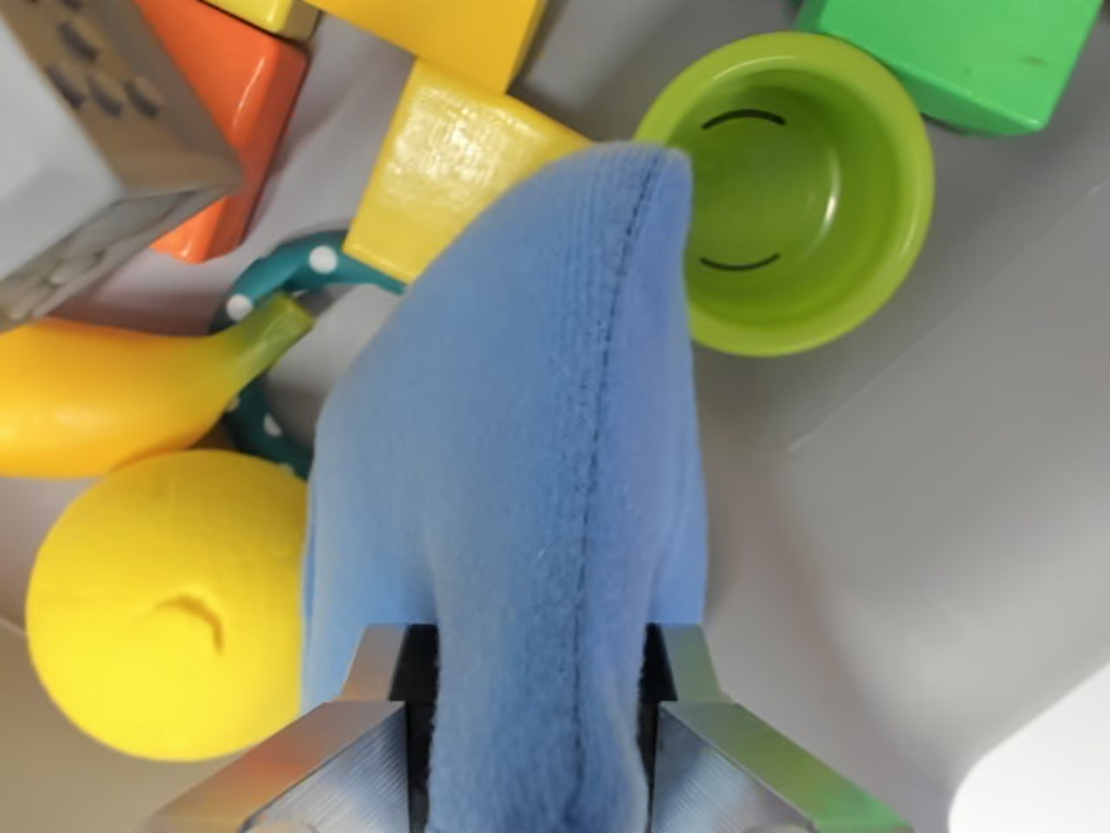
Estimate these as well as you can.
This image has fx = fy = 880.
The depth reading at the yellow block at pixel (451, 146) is 7 inches.
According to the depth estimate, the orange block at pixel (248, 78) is 6 inches from the camera.
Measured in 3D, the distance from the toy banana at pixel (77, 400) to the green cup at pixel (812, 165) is 6 inches.
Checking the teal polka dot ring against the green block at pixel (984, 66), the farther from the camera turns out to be the teal polka dot ring.
